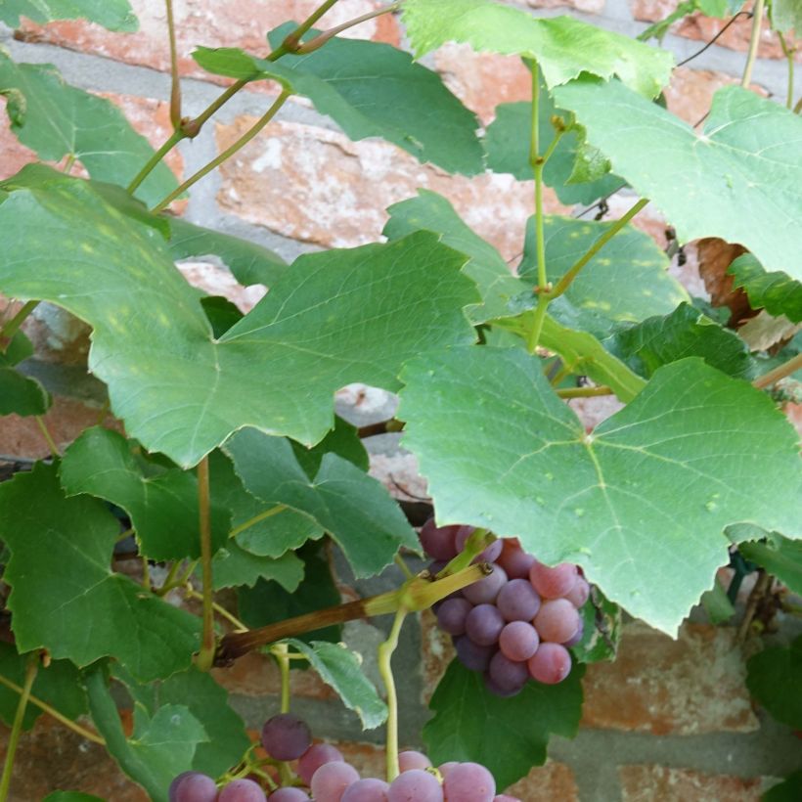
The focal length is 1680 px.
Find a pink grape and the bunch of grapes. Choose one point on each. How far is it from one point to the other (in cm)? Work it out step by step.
Pink grape: at (286, 736), depth ≈ 65.3 cm
Bunch of grapes: at (509, 612), depth ≈ 69.9 cm
Gap across the image ≈ 9.9 cm
Depth gap = 69.9 - 65.3 = 4.6 cm
Straight-line distance = √(gap across the image² + depth gap²) = √(9.9² + 4.6²) = 10.9 cm
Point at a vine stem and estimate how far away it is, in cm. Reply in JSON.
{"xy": [205, 568], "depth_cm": 63.7}
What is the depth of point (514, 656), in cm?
69.7
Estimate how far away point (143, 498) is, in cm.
63.6
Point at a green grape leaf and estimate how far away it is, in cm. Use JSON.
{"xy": [369, 95], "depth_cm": 69.7}
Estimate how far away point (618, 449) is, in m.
0.561
